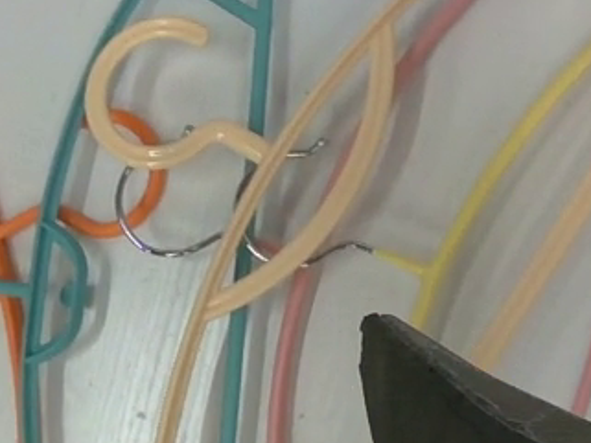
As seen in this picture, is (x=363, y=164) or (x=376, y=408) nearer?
(x=376, y=408)

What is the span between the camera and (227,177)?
0.345m

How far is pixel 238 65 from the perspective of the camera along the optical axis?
35.2 cm

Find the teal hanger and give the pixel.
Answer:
[260, 57]

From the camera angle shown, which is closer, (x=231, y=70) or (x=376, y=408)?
(x=376, y=408)

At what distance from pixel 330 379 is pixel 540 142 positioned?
12.4 centimetres

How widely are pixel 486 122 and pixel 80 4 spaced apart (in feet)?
0.632

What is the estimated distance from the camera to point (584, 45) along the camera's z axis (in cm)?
32.9

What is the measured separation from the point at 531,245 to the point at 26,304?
0.692ft

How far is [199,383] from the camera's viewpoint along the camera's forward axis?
335mm

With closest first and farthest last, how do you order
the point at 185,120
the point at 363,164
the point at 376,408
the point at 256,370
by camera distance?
the point at 376,408 → the point at 363,164 → the point at 256,370 → the point at 185,120

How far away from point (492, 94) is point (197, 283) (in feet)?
0.466

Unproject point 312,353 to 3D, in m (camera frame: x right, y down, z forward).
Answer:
(0.006, 0.054, 0.328)

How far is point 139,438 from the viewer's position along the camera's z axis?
1.104 feet

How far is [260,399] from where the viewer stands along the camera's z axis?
12.94 inches

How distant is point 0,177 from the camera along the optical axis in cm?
36.5

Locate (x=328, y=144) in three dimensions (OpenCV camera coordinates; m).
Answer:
(0.012, -0.032, 0.340)

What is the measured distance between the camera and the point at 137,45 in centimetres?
33.8

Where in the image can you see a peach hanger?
[354,109]
